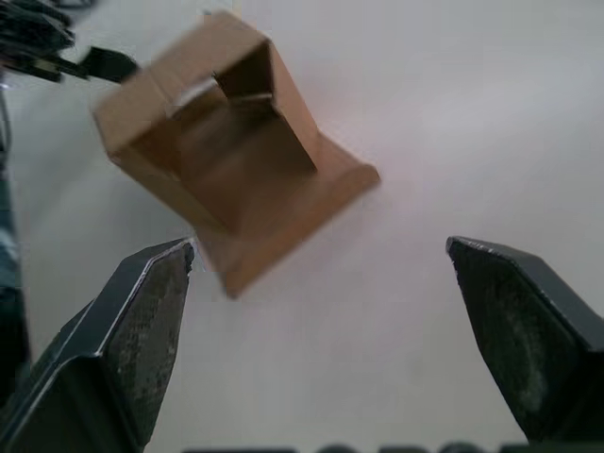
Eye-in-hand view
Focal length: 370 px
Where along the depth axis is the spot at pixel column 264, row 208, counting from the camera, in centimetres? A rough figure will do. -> 22cm
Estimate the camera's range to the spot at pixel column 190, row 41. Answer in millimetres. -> 220mm
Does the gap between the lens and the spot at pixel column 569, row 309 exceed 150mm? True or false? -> False
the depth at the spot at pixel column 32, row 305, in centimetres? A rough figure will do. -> 26cm
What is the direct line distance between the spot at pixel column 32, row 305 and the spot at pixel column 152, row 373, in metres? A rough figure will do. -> 0.26m
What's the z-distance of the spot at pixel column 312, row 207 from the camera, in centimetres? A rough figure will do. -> 20cm
